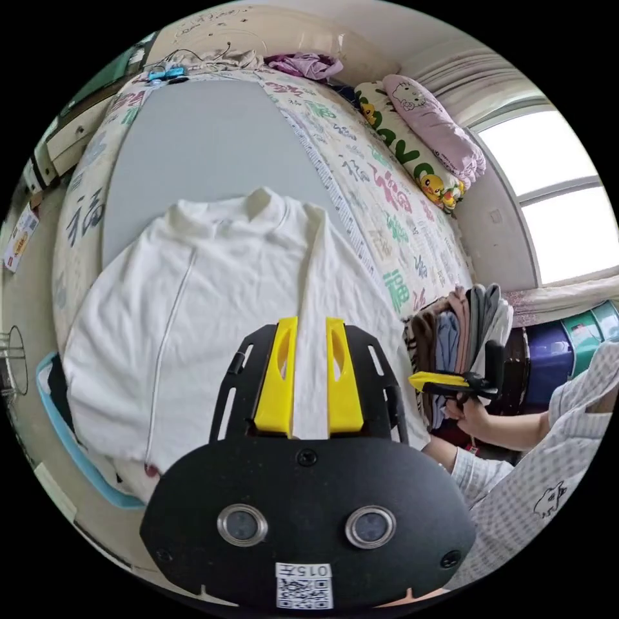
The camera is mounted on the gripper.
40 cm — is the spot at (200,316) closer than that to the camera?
yes
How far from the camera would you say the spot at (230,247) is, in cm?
23.1 cm
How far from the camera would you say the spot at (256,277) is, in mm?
244 mm
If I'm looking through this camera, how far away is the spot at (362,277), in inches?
12.9 in
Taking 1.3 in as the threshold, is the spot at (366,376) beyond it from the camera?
yes
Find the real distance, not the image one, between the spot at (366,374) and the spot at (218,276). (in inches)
8.7 in
